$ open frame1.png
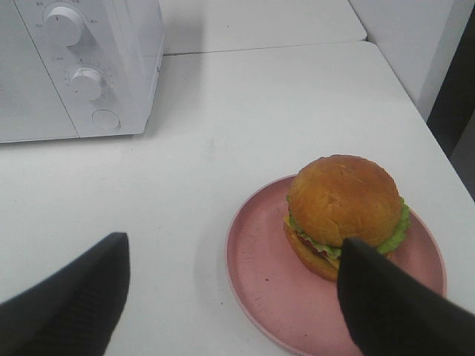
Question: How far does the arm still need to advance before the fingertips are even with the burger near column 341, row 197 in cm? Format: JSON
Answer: {"estimate_cm": 18.8}

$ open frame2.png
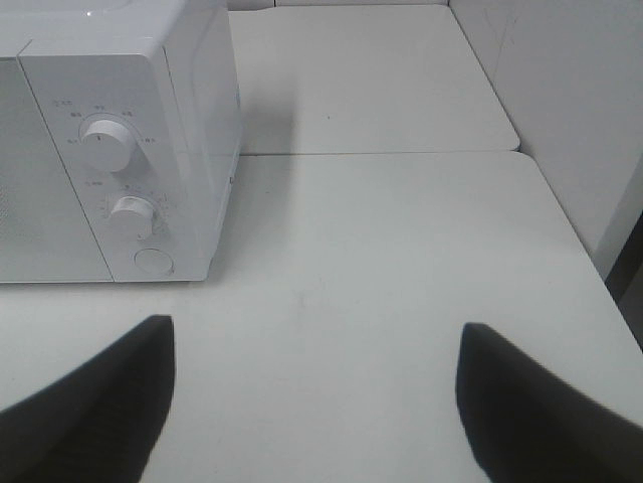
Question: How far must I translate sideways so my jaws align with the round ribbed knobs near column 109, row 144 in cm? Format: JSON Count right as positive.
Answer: {"right_cm": -15.1}

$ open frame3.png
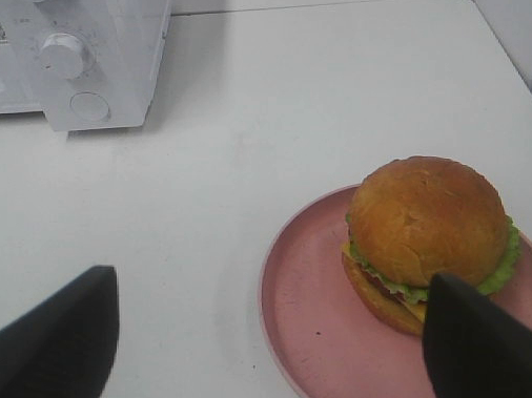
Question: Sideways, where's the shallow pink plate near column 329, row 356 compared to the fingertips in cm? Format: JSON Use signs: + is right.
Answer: {"right_cm": 4.0}

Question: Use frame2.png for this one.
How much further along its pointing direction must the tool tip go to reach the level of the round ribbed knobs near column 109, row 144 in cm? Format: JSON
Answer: {"estimate_cm": 27.0}

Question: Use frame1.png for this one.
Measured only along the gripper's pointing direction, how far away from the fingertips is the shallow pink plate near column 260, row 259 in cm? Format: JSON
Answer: {"estimate_cm": 22.7}

